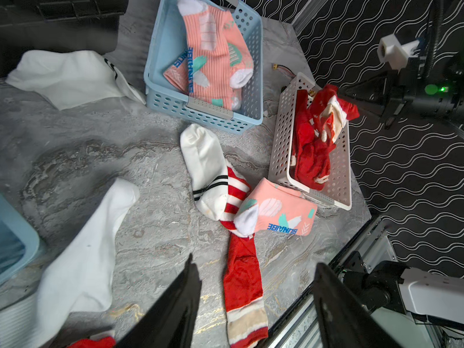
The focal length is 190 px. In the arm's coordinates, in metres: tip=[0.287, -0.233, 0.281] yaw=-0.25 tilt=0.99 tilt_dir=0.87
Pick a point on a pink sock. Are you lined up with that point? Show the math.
Pink sock: at (203, 17)
Where the gripper would land if it went straight down: (162, 257)
Gap right in the image ≈ -0.012 m, ignoring height (the point only appears right of the landing spot because of the viewpoint)
Gap up in the image ≈ 0.387 m
Image right, in the arm's axes = (cos(yaw), sin(yaw)) = (cos(-0.25), sin(-0.25)) = (0.969, -0.247)
Image up, in the arm's axes = (-sin(yaw), cos(yaw)) = (0.247, 0.969)
Move = gap right * image right + gap up * image up = -0.012 * (0.969, -0.247) + 0.387 * (0.247, 0.969) = (0.084, 0.378) m
Goal = tip + move = (0.287, -0.233) + (0.084, 0.378) = (0.371, 0.145) m
Length of the move = sqrt(0.084^2 + 0.378^2) = 0.387 m
Lined up (within 0.02 m)? 0.387 >= 0.02, so no
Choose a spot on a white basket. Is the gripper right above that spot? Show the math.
White basket: at (342, 199)
Where the gripper would land if it went straight down: (162, 257)
Gap right in the image ≈ 0.384 m
Gap up in the image ≈ 0.119 m
Image right, in the arm's axes = (cos(yaw), sin(yaw)) = (cos(-0.25), sin(-0.25)) = (0.969, -0.247)
Image up, in the arm's axes = (-sin(yaw), cos(yaw)) = (0.247, 0.969)
Move = gap right * image right + gap up * image up = 0.384 * (0.969, -0.247) + 0.119 * (0.247, 0.969) = (0.401, 0.020) m
Goal = tip + move = (0.287, -0.233) + (0.401, 0.020) = (0.688, -0.213) m
Length of the move = sqrt(0.401^2 + 0.020^2) = 0.401 m
Lined up (within 0.02 m)? 0.401 >= 0.02, so no
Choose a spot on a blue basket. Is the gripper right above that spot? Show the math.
Blue basket: at (166, 100)
Where the gripper would land if it went straight down: (162, 257)
Gap right in the image ≈ -0.040 m, ignoring height (the point only appears right of the landing spot because of the viewpoint)
Gap up in the image ≈ 0.227 m
Image right, in the arm's axes = (cos(yaw), sin(yaw)) = (cos(-0.25), sin(-0.25)) = (0.969, -0.247)
Image up, in the arm's axes = (-sin(yaw), cos(yaw)) = (0.247, 0.969)
Move = gap right * image right + gap up * image up = -0.040 * (0.969, -0.247) + 0.227 * (0.247, 0.969) = (0.017, 0.230) m
Goal = tip + move = (0.287, -0.233) + (0.017, 0.230) = (0.304, -0.003) m
Length of the move = sqrt(0.017^2 + 0.230^2) = 0.231 m
Lined up (within 0.02 m)? 0.231 >= 0.02, so no
